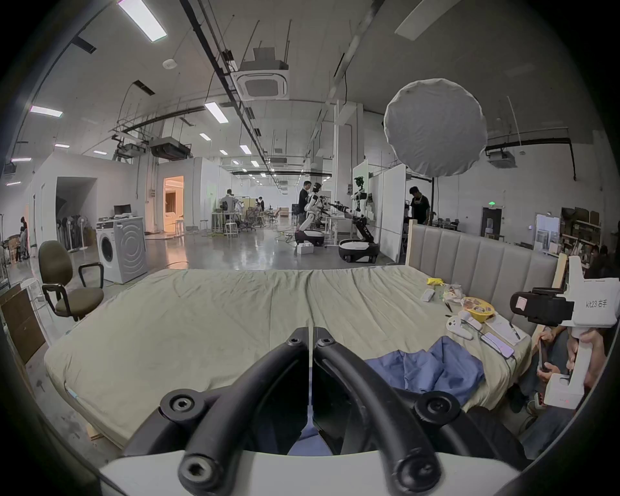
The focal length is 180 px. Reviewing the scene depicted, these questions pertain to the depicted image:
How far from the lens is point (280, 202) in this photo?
7268mm

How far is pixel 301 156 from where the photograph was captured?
747.9 cm

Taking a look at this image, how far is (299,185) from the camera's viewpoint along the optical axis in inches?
286.97

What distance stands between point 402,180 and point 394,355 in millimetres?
2965

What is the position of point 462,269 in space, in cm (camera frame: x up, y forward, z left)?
(-12.0, 83.7, -89.8)

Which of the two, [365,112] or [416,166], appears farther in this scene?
[365,112]

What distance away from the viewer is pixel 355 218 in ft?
10.15

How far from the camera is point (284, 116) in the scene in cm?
631.1

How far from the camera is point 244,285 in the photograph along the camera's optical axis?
948 mm

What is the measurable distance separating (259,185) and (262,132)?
103.00 inches

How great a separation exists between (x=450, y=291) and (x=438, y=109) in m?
1.21

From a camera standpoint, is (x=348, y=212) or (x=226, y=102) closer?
(x=348, y=212)

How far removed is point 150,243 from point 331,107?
7.68 meters

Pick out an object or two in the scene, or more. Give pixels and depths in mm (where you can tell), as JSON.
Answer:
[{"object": "washing machine", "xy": [120, 249]}, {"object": "office chair", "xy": [67, 286]}, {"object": "short-sleeved shirt", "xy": [432, 366], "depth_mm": 387}, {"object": "bed", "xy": [207, 319], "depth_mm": 611}]

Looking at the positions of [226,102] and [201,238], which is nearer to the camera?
[226,102]

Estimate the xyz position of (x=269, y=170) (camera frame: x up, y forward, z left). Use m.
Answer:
(3.282, 7.085, 1.713)

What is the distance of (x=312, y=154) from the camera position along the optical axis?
287.12 inches

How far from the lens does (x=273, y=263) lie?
10.382 feet
